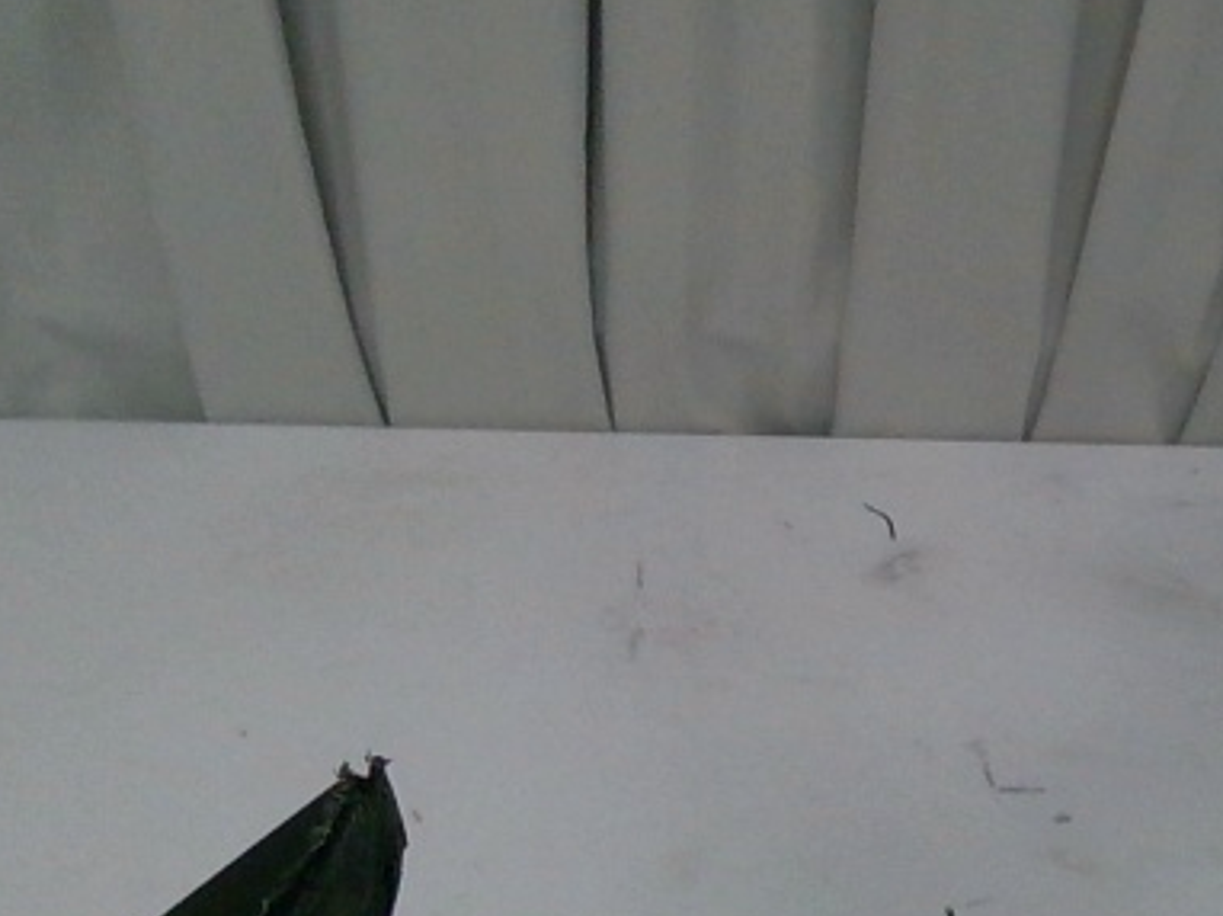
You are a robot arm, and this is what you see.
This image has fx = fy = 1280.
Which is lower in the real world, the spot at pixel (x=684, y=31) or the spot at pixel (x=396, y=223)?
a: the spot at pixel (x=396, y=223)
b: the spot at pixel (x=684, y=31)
a
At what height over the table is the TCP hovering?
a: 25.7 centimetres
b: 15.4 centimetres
a
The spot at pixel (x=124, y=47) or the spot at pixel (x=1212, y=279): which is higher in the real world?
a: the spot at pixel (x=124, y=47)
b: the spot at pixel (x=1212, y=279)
a
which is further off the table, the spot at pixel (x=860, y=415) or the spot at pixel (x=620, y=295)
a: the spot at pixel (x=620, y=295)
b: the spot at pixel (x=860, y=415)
a
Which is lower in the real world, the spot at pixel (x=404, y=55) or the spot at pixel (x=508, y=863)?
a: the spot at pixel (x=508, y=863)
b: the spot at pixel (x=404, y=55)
a
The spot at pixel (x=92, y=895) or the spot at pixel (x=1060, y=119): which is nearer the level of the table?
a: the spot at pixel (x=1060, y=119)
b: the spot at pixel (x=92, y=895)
b
